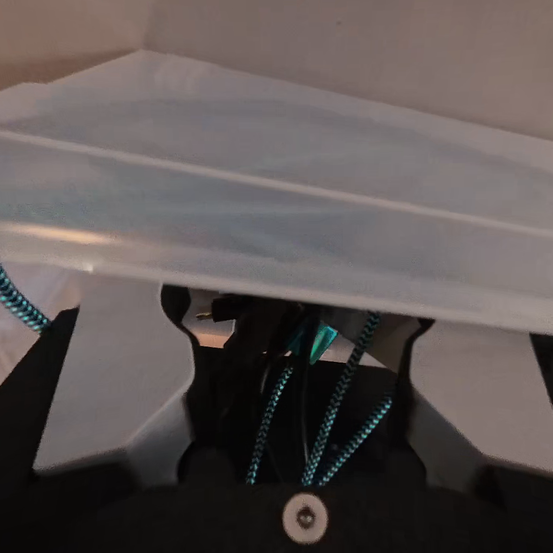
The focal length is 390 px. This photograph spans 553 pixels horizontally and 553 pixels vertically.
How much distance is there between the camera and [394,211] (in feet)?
0.206

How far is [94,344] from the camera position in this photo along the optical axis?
0.083m

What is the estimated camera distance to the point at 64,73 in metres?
0.120

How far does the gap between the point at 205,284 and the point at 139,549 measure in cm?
3.3

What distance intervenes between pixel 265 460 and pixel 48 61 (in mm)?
157

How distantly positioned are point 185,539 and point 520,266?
59mm

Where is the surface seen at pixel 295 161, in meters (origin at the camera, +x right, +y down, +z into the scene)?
(0.004, -0.023, 0.073)

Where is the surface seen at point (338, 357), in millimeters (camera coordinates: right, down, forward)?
(31, 38, 189)

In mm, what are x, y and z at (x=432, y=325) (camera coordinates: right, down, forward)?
(35, 10, 84)

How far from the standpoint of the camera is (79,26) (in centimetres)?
11.1

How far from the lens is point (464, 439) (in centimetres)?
6.3

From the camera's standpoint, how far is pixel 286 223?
0.183ft

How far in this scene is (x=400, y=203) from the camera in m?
0.067

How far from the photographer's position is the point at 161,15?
0.108 m

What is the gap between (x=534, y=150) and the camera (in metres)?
0.117
